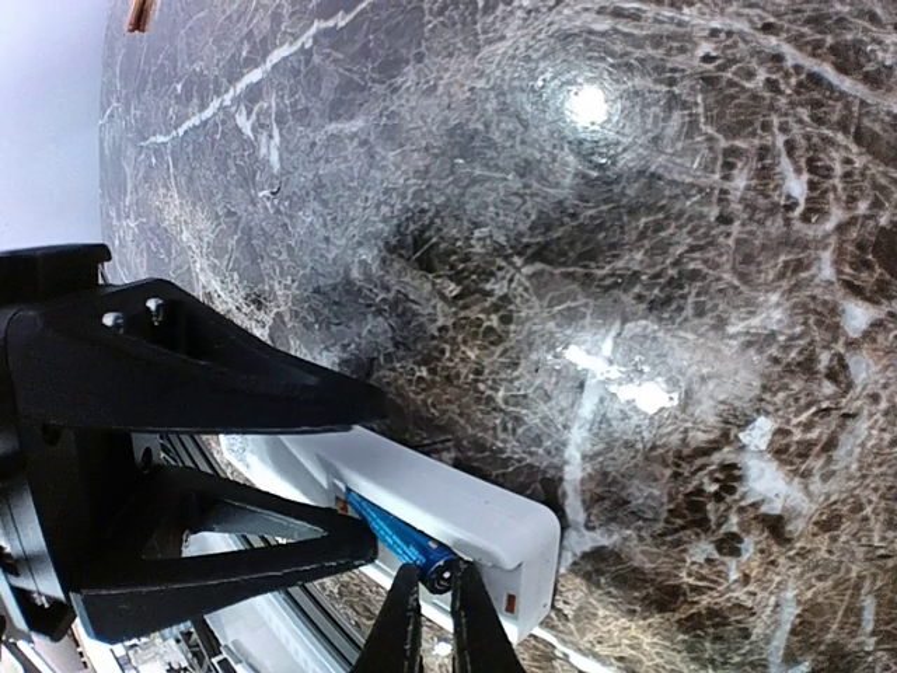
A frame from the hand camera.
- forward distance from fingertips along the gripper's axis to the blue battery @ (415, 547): 8 mm
